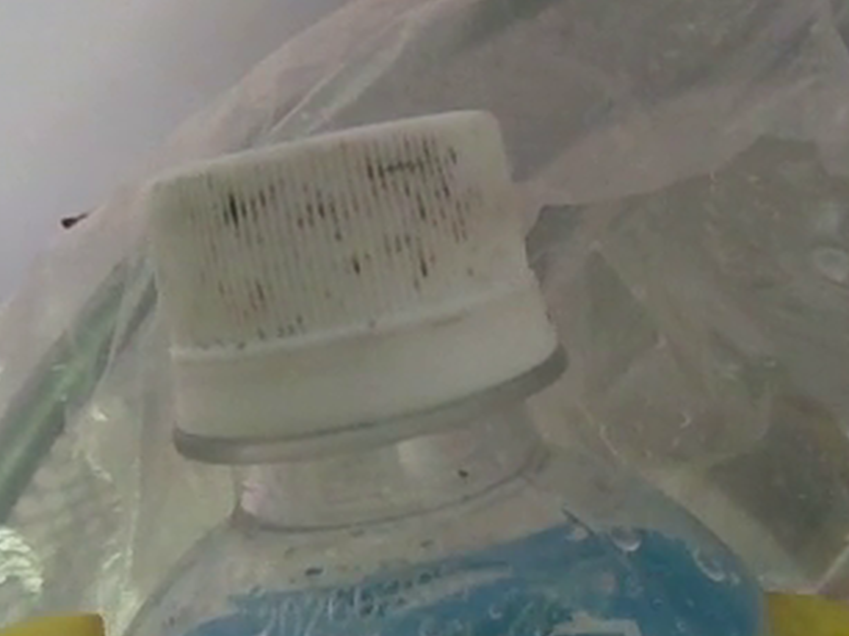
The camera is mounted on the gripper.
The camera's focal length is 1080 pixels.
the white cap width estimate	0.029m
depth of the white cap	0.081m
